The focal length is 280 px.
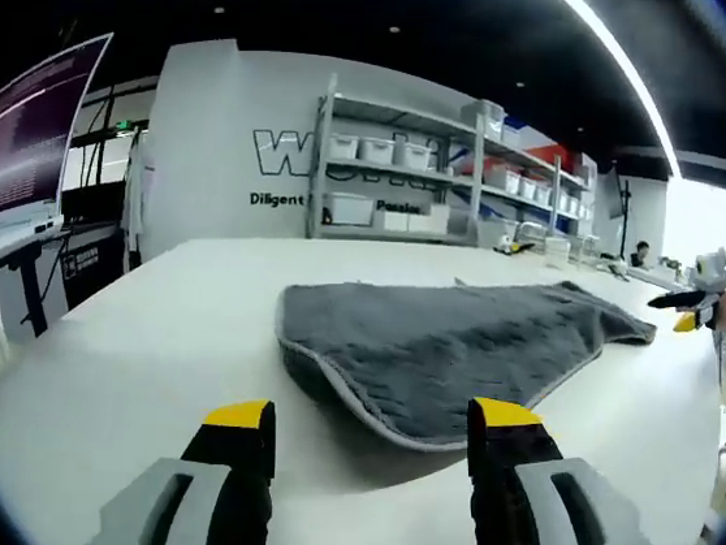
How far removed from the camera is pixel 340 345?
254 millimetres

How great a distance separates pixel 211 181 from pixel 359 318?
256.4cm

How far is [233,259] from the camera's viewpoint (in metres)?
0.615

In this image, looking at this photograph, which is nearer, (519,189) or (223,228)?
(223,228)

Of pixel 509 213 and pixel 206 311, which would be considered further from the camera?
pixel 509 213

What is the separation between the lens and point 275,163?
2448 millimetres

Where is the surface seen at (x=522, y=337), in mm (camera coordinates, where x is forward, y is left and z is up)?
(275, -184, -74)

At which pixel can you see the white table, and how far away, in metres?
(142, 350), 0.200 metres

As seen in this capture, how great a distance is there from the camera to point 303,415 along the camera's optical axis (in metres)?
0.167

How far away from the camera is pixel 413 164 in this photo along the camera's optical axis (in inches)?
92.41

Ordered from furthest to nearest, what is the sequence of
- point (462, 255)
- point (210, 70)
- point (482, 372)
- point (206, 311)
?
point (210, 70) → point (462, 255) → point (206, 311) → point (482, 372)

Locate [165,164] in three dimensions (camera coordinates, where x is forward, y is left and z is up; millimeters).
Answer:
(1959, 1849, 1030)

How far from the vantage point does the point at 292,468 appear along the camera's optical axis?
0.395 ft

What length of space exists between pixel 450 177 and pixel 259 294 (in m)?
2.455

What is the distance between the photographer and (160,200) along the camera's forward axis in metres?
2.020

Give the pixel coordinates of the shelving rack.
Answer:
[467,165]

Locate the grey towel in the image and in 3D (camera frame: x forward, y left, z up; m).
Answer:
(449, 350), at (0.251, -0.084, -0.075)

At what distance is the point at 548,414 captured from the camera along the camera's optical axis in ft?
0.539

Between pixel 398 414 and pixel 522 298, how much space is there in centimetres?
40.8

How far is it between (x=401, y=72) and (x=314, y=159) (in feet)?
5.081
